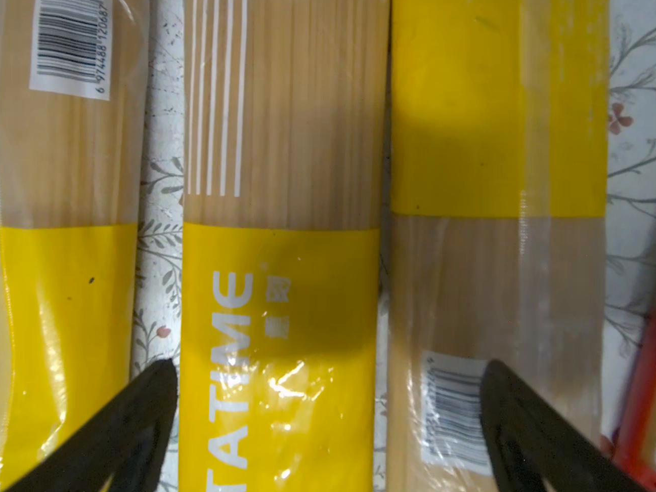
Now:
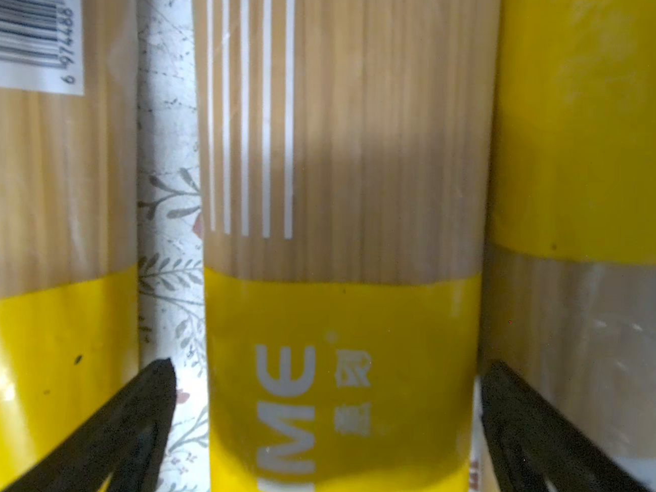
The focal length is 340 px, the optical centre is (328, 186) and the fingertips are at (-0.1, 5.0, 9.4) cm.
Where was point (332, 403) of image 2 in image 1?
[263, 314]
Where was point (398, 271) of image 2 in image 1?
[312, 220]
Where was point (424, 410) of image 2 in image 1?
[328, 320]
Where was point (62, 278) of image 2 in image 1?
[85, 221]
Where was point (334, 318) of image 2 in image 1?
[266, 253]
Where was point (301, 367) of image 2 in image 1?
[242, 287]
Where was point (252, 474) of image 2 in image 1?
[207, 367]
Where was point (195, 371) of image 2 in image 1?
[175, 312]
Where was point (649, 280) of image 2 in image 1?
[478, 229]
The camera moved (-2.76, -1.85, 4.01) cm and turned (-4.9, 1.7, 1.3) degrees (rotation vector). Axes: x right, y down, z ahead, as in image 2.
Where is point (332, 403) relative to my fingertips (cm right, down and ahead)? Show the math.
Match in image 1: (263, 314)
Lens distortion: small
Corrected for the turn = (263, 314) rotated by (4.9, -1.7, -1.3) degrees = (257, 284)
Disparity in y = 284 - 403 = -119 px
Pixels from centre = 284 - 186 = 98 px
Depth = (focal length * move down - pixels from centre * move ahead) / disparity = (340 * (-1.85) - 98 * 4.01) / (-119) = (-629 - 392.98) / (-119) = -1021.98 / (-119) = 8.6 cm
Right of the camera: about 0.1 cm
Down from the camera: about 5.1 cm
Offset = (right, down, depth) - fingertips = (0.1, 5.1, 8.6) - (-0.1, 5.0, 9.4) = (0.2, 0.1, -0.8) cm
Would the fingertips close on that exact spot? yes
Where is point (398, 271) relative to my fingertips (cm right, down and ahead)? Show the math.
Match in image 1: (312, 220)
Lens distortion: small
Corrected for the turn = (312, 220) rotated by (4.9, -1.7, -1.3) degrees = (302, 191)
Disparity in x = 302 - 398 = -96 px
Pixels from centre = 302 - 328 = -26 px
Depth = (focal length * move right - pixels from centre * move ahead) / disparity = (340 * (-2.76) - (-26) * 4.01) / (-96) = (-938.4 - (-104.26)) / (-96) = -834.14 / (-96) = 8.7 cm
Right of the camera: about 1.8 cm
Down from the camera: about 2.0 cm
Offset = (right, down, depth) - fingertips = (1.8, 2.0, 8.7) - (-0.1, 5.0, 9.4) = (1.9, -3.0, -0.7) cm
Would the fingertips close on that exact spot? no
